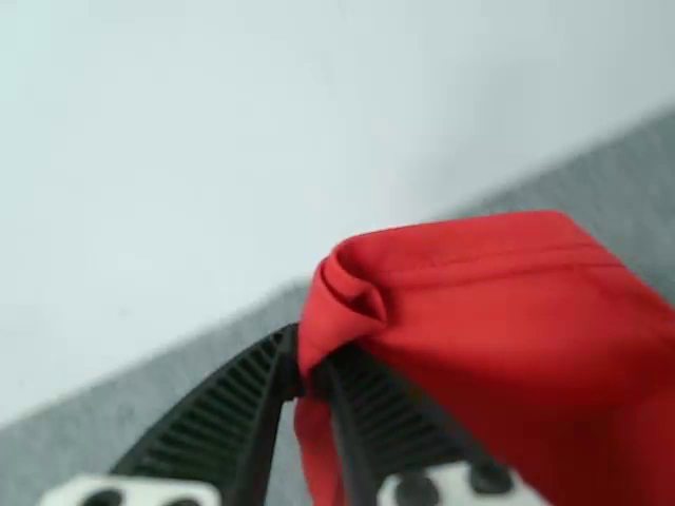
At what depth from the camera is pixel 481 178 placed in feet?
1.291

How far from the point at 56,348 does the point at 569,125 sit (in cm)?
49.0

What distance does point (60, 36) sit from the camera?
264mm

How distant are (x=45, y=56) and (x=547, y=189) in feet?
1.177

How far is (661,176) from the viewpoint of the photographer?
13.64 inches

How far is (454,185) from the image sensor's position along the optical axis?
1.280 feet

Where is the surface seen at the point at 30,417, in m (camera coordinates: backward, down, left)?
(-0.501, 0.173, 0.322)

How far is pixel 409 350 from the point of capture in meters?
0.144

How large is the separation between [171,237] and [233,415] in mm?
308

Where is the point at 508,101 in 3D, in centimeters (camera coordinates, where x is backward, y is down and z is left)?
(-34.7, -11.0, -12.5)

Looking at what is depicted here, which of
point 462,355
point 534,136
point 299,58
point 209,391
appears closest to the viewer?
point 209,391

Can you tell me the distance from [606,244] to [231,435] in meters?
0.321

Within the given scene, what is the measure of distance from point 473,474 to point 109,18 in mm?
288

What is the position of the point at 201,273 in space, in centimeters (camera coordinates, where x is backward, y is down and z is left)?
(-40.9, 1.7, 11.5)

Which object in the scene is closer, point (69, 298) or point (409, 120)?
point (409, 120)

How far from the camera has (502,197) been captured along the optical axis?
398 millimetres

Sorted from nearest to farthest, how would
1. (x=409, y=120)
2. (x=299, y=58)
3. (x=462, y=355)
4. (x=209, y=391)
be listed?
(x=209, y=391) → (x=462, y=355) → (x=299, y=58) → (x=409, y=120)

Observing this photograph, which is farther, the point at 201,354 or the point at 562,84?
the point at 201,354

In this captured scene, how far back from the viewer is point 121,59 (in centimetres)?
27.9

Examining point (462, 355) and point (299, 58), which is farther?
point (299, 58)

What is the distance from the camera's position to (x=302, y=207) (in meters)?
0.377

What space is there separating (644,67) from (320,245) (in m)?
0.285

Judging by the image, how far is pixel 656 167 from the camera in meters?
0.354
